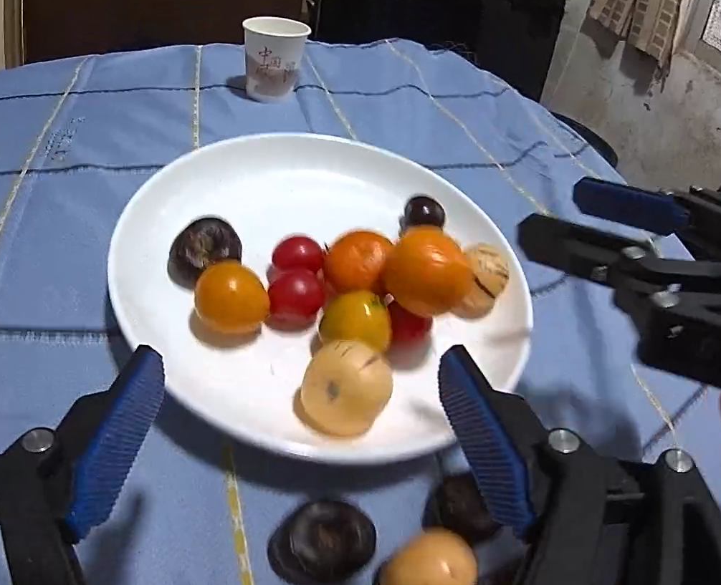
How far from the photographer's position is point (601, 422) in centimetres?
25.6

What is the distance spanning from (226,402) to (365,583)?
0.358 feet

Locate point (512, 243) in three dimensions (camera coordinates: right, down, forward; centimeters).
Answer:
(13.0, -3.9, 36.1)

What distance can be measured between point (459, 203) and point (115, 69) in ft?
1.419

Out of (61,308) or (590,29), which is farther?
(590,29)

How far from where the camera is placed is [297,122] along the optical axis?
1.382 feet

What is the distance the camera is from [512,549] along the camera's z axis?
19.3 centimetres

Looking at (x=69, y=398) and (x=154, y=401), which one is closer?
(x=154, y=401)

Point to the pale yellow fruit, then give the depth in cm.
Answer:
(346,388), 19.1 cm

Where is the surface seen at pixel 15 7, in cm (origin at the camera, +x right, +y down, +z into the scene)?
(-87.4, -72.1, 68.9)

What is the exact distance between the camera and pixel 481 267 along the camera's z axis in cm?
26.4

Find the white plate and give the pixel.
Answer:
(163, 226)

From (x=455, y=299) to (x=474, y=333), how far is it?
55mm

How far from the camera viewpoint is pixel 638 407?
27.2 centimetres

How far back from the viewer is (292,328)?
0.803ft

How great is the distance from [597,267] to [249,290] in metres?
0.157

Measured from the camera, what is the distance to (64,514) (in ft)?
0.184

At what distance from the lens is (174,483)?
0.586 feet

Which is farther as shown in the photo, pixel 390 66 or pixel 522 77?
pixel 522 77
